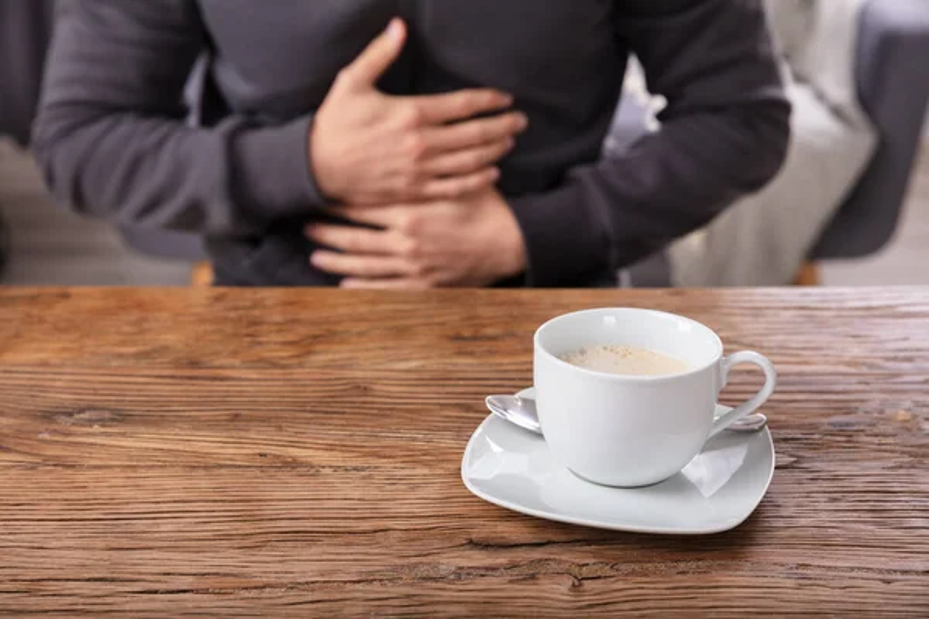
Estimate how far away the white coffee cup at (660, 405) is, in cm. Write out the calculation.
Edge pixels: (533, 390), (773, 390)
True size parallel to the image plane ≈ 11.1 cm
Size in pixels = 773 - 533 = 240 px
Focal length ≈ 1040 px
Depth = focal length * true size / size in pixels = 1040 * 11.1 / 240 = 48.1 cm
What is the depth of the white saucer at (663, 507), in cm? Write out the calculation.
Edge pixels: (460, 470), (771, 482)
True size parallel to the image plane ≈ 14.9 cm
Size in pixels = sqrt((771 - 460)^2 + (482 - 470)^2) = 311 px
Depth = focal length * true size / size in pixels = 1040 * 14.9 / 311 = 49.8 cm
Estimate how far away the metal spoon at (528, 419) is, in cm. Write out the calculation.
Edge pixels: (487, 409), (760, 430)
True size parallel to the image plane ≈ 14.6 cm
Size in pixels = sqrt((760 - 487)^2 + (430 - 409)^2) = 274 px
Depth = focal length * true size / size in pixels = 1040 * 14.6 / 274 = 55.4 cm
